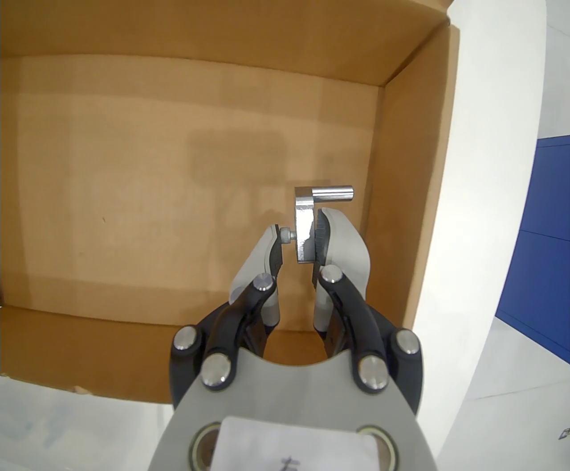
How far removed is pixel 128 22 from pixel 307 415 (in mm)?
200

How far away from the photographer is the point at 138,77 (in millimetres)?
138

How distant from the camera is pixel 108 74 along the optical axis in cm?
13.6

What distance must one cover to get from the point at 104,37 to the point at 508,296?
110.5 cm

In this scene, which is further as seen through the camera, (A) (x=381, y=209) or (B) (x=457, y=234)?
(B) (x=457, y=234)

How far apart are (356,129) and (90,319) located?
26.1 centimetres

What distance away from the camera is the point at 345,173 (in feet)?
0.543

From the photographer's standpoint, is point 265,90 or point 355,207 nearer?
point 265,90

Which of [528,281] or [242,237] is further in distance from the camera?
[528,281]

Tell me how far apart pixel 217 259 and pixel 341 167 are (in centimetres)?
12.0

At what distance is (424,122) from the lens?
4.50 inches

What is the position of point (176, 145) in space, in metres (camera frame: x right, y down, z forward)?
(-0.083, -0.056, 0.149)

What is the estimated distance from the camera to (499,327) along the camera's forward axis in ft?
3.476

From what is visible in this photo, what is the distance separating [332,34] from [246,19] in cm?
4.7

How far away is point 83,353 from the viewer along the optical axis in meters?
0.128

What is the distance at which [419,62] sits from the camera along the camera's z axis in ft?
0.388

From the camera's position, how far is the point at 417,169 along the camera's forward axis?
11.8 cm

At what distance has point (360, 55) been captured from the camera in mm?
126

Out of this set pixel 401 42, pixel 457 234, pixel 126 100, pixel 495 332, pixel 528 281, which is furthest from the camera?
pixel 495 332

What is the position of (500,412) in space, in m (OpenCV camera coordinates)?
(1.304, 1.189, 1.178)

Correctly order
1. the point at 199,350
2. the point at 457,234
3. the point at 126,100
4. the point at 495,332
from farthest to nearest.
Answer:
the point at 495,332 > the point at 457,234 > the point at 126,100 > the point at 199,350

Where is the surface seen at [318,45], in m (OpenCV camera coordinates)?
(0.016, -0.105, 0.122)

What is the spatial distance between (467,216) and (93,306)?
327mm
